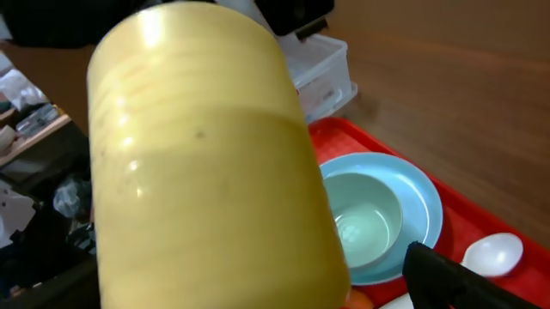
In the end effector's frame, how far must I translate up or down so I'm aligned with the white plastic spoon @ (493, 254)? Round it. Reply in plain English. The up/down move of the end effector in its own frame that lines it up with the white plastic spoon @ (493, 254) is 12 centimeters down.
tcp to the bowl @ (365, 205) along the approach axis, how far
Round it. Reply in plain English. The fingertips would draw even with the bowl @ (365, 205) after a forward move of 23 centimeters.
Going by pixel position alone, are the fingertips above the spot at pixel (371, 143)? No.
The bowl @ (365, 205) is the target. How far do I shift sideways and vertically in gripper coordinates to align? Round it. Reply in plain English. To line the gripper up with the bowl @ (365, 205) in its own frame, it should move 12 centimeters to the right and 14 centimeters down.
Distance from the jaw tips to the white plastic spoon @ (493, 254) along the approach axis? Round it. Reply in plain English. Along the tool axis, the white plastic spoon @ (493, 254) sits beyond the tool tip by 13 centimeters.
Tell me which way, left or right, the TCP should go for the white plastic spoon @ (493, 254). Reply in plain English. To line up with the white plastic spoon @ (493, 254), the gripper must shift right.
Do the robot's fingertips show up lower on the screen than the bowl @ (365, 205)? Yes.
